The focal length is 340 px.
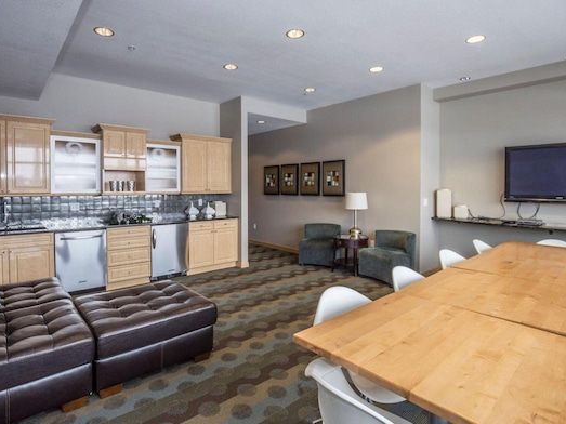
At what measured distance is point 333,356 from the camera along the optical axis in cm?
130

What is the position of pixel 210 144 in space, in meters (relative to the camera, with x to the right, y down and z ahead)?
(-1.26, -1.17, 5.91)

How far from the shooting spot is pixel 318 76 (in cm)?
493

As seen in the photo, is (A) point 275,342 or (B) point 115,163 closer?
(A) point 275,342

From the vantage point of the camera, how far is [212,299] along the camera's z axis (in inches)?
171

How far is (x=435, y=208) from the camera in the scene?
5.74 m

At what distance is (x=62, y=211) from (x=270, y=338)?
362cm

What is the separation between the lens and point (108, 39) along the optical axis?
3.63 metres

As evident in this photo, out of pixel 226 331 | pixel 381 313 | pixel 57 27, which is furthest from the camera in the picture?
pixel 226 331

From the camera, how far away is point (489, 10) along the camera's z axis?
313 cm

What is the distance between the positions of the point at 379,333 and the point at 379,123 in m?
4.98

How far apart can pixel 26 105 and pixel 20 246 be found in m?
1.96

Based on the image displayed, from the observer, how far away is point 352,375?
1776 millimetres

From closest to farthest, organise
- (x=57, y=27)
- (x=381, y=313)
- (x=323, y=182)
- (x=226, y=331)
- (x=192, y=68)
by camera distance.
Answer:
(x=381, y=313) < (x=57, y=27) < (x=226, y=331) < (x=192, y=68) < (x=323, y=182)

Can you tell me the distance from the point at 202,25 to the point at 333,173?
3.91 meters

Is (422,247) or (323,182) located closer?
(422,247)

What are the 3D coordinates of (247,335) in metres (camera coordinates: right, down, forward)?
(-0.34, 1.18, 3.27)

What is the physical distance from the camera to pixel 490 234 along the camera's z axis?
5353mm

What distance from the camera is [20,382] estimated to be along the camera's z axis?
6.26ft

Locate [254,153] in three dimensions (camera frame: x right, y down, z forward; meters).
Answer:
(-0.73, -1.51, 8.79)

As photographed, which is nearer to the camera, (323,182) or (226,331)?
(226,331)

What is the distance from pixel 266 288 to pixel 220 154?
2.58 meters

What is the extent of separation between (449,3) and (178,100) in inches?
172
